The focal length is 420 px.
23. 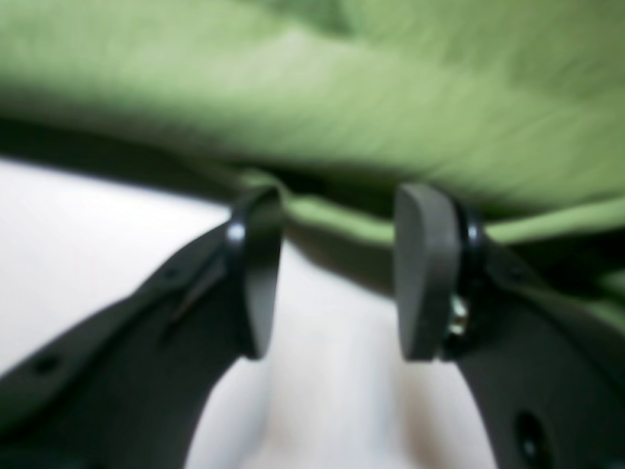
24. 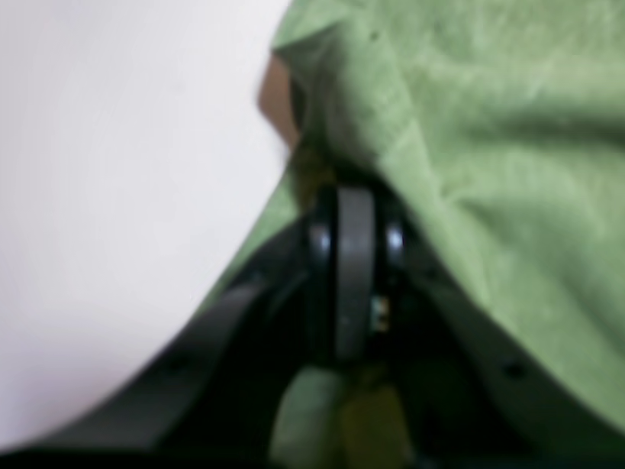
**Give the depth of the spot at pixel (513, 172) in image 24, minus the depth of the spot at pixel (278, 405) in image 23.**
-2.1 cm.

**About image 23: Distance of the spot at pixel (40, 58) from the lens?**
12.3 cm.

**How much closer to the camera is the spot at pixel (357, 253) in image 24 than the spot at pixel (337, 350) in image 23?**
4.8 cm.

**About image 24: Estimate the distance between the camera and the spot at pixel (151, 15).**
13.4 cm.

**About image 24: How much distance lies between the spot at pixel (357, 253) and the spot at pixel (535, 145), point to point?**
6.5 cm.

